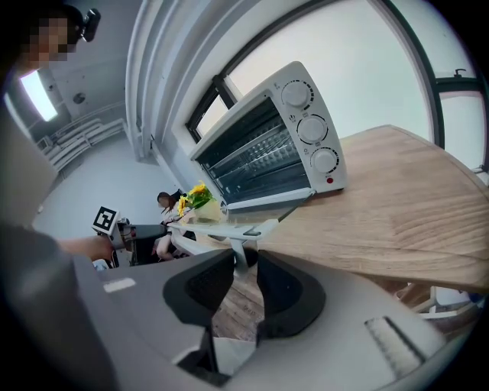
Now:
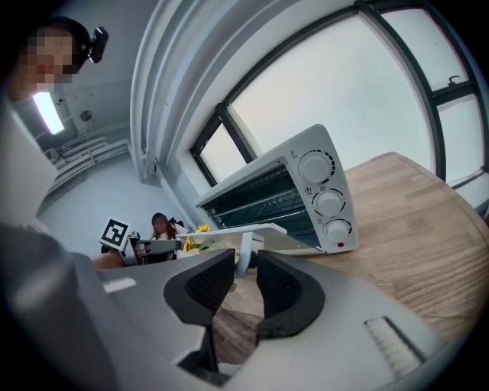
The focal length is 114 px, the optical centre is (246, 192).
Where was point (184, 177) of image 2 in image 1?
[180, 152]
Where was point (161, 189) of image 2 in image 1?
[158, 167]
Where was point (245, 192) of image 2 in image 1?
[237, 135]
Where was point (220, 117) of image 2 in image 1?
[217, 88]
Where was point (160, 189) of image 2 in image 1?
[157, 166]
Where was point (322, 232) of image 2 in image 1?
[309, 165]
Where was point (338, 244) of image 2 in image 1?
[328, 180]
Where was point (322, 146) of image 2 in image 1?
[300, 77]
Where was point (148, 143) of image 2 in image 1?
[144, 119]
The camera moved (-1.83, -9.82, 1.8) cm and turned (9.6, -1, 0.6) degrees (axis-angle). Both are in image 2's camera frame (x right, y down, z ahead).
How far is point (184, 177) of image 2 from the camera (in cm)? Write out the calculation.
Same point in image 1: (180, 152)
Lens distortion: too large to triangulate
Estimated depth ~ 167.3 cm
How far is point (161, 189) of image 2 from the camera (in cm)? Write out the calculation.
Same point in image 1: (158, 167)
Lens distortion: too large to triangulate
Estimated depth ~ 207.5 cm
